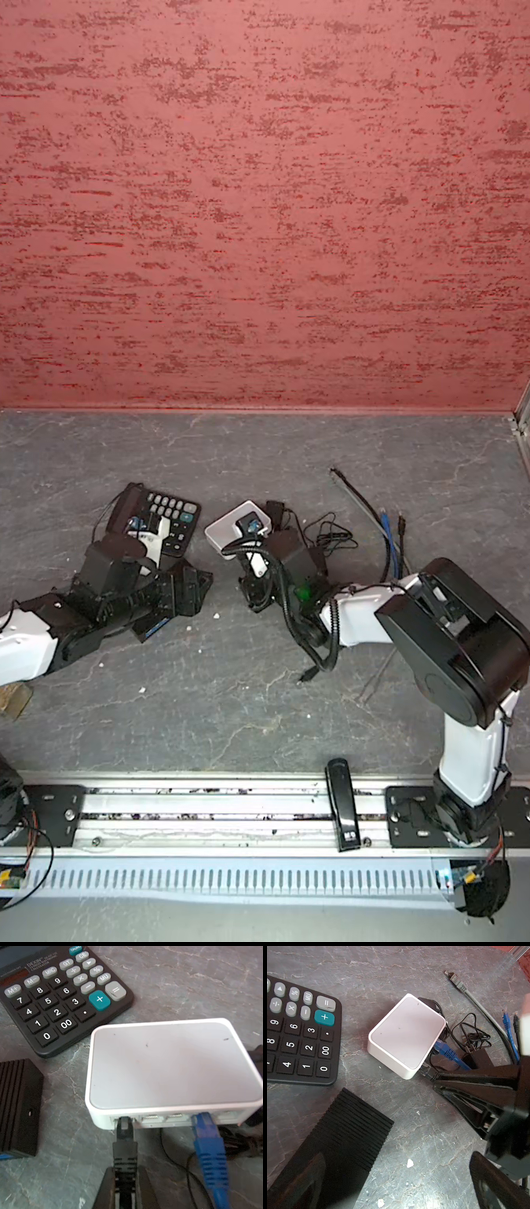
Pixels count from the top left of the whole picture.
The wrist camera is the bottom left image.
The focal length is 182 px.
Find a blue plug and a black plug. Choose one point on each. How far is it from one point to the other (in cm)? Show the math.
Blue plug: at (207, 1138), depth: about 9.7 cm
Black plug: at (125, 1141), depth: about 9.6 cm
Difference in the image plane: about 4.4 cm
Depth difference = 9.7 - 9.6 = 0.1 cm
Straight-line distance = sqrt(difference in the image plane^2 + depth difference^2) = sqrt(4.4^2 + 0.1^2) = 4.4 cm
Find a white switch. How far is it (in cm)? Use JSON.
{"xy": [174, 1068], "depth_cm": 11.6}
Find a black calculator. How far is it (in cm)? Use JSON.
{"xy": [51, 987], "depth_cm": 19.5}
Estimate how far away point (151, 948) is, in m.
0.263
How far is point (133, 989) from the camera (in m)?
0.222
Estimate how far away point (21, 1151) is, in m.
0.121
